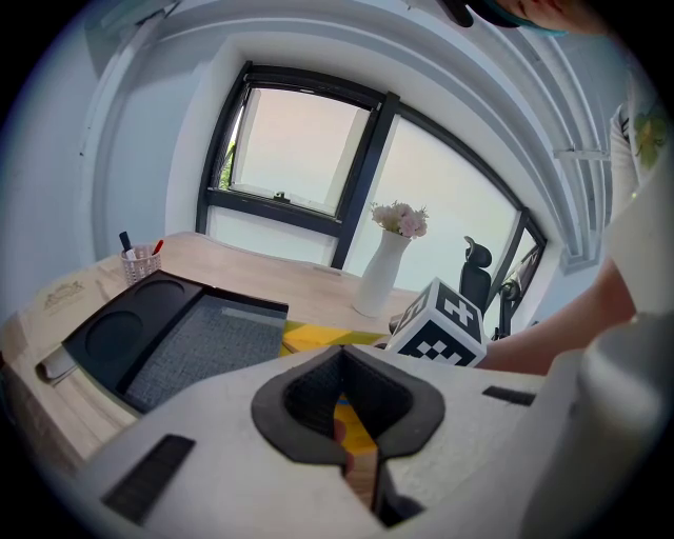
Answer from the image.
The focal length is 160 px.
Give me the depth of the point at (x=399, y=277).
1194 millimetres from the camera.
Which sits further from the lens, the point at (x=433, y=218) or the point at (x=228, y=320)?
The point at (x=433, y=218), I'd say.
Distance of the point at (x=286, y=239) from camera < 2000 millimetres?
yes
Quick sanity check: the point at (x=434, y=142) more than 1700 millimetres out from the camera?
no
